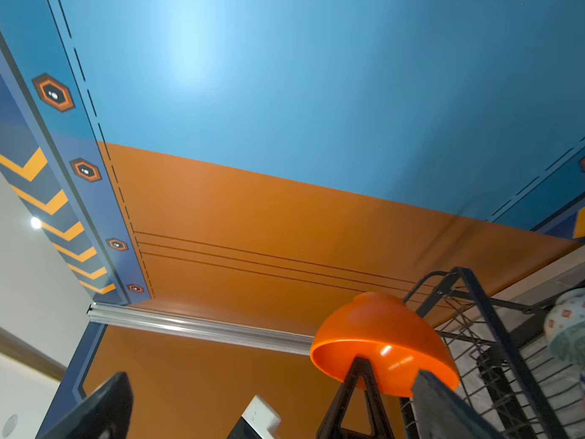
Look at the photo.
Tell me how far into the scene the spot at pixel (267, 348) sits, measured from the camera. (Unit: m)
Approx. 0.885 m.

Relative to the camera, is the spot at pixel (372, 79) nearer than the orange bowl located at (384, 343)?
No.

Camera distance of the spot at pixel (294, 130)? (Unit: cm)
Approx. 36.3 cm.

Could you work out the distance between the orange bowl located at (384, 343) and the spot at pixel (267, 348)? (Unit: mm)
Approx. 758 mm.

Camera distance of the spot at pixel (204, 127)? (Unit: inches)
Approx. 14.2 in.

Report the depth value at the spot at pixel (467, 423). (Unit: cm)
Approx. 7.2 cm.

